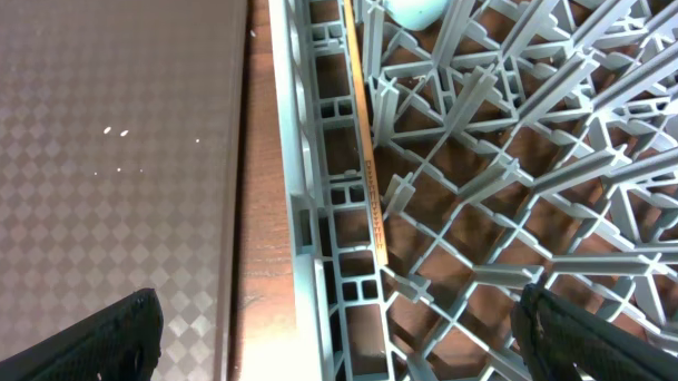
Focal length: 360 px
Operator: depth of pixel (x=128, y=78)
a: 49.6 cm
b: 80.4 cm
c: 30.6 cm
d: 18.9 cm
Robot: c
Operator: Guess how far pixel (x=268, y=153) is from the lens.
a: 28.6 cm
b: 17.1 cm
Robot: a
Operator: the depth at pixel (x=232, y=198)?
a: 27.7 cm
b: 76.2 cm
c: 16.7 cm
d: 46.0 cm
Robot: a
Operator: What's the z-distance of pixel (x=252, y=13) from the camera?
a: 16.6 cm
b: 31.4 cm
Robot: b
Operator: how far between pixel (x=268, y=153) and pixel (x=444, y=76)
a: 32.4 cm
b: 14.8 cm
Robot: b
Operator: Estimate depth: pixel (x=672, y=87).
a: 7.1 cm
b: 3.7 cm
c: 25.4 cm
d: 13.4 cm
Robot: c
